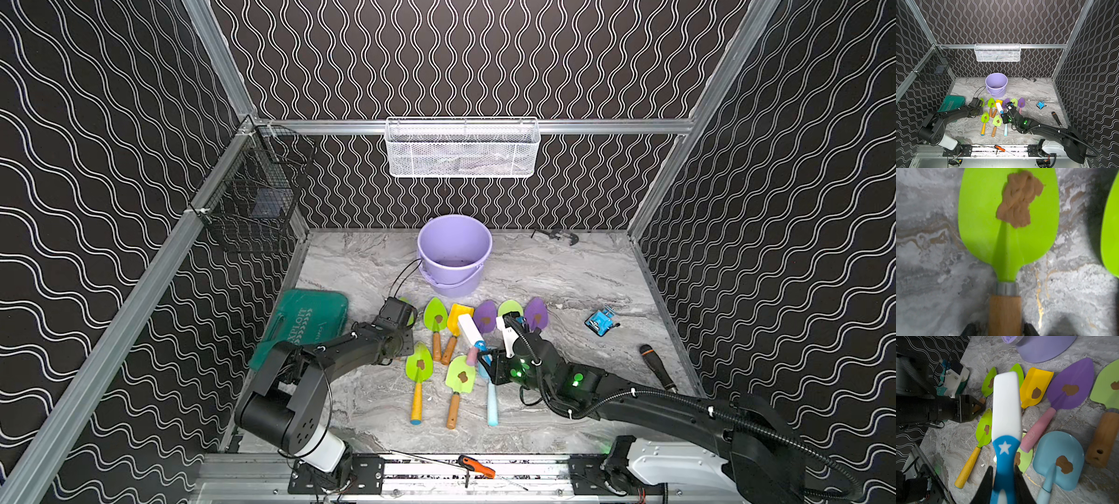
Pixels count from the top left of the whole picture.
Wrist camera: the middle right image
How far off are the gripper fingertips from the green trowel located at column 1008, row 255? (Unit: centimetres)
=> 5.5 centimetres
